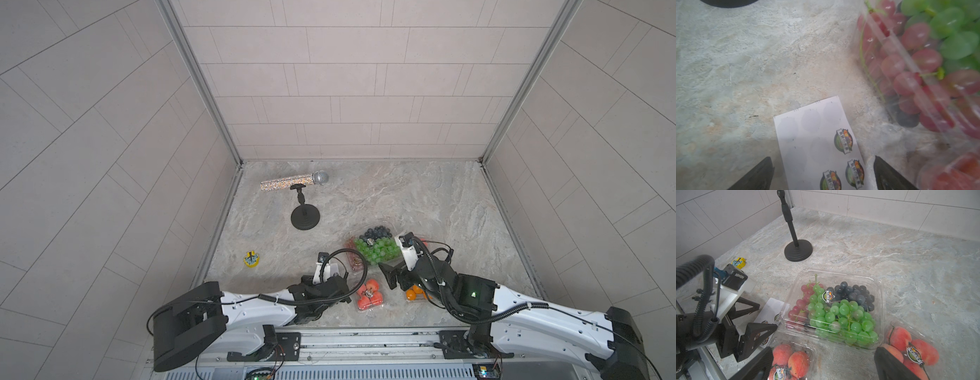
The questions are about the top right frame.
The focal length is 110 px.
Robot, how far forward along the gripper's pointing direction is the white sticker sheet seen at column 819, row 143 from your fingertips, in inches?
0.5in
